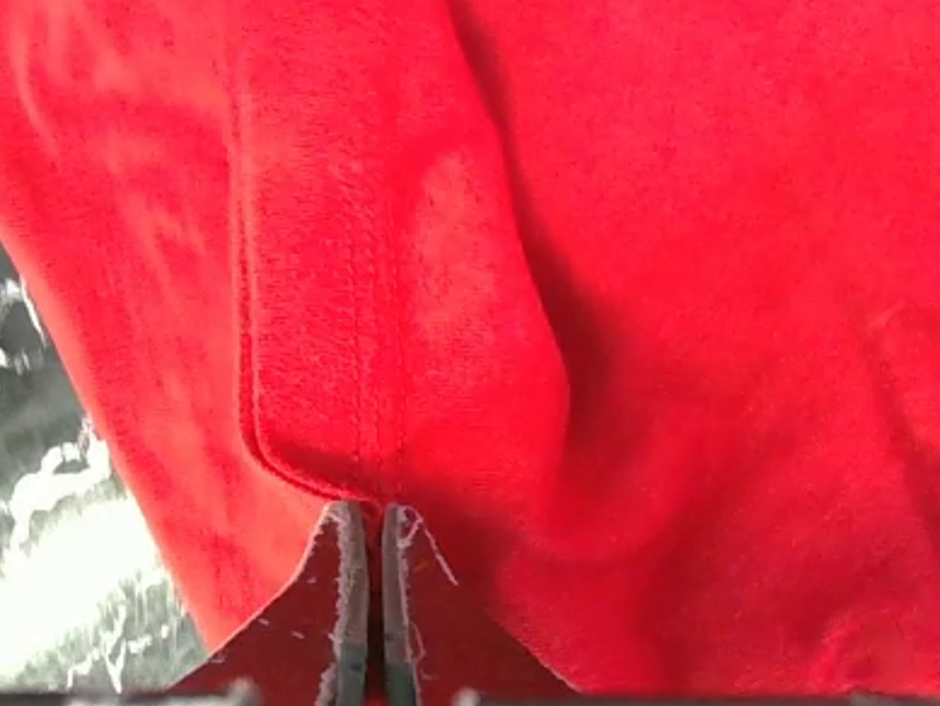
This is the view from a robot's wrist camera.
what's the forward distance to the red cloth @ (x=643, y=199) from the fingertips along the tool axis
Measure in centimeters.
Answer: 6.0
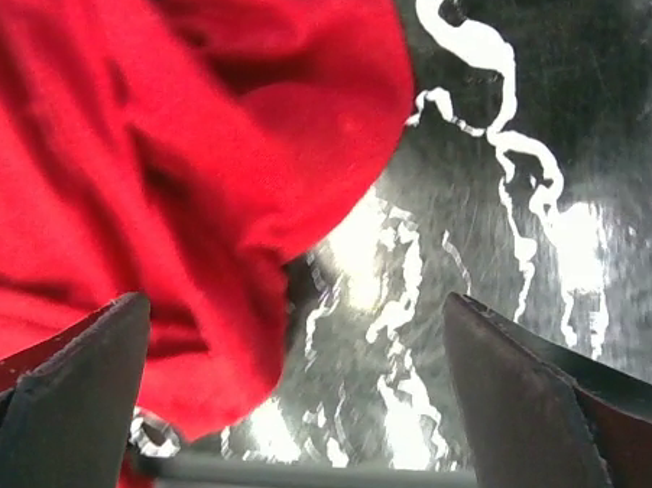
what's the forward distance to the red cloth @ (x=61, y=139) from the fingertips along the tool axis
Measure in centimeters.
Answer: 7.7
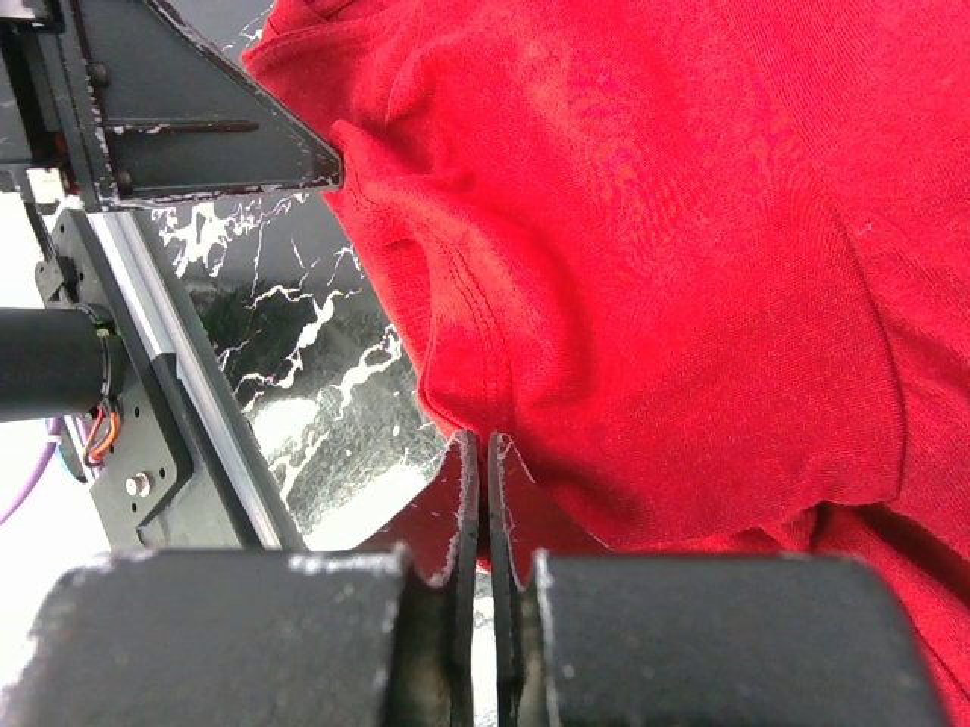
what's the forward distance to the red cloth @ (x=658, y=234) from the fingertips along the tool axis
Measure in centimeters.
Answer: 5.2
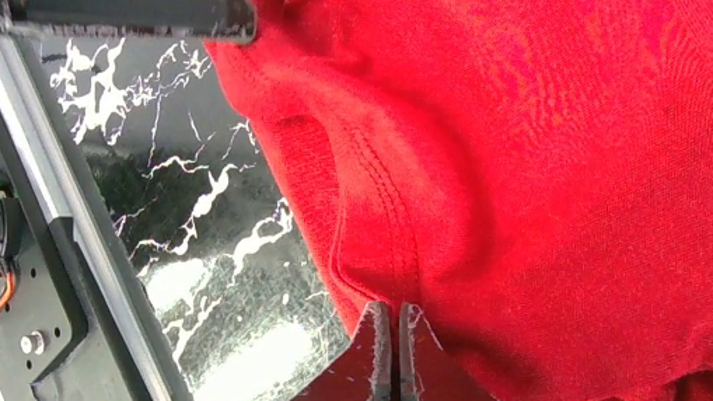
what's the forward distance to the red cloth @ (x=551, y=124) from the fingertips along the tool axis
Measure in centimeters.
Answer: 4.7
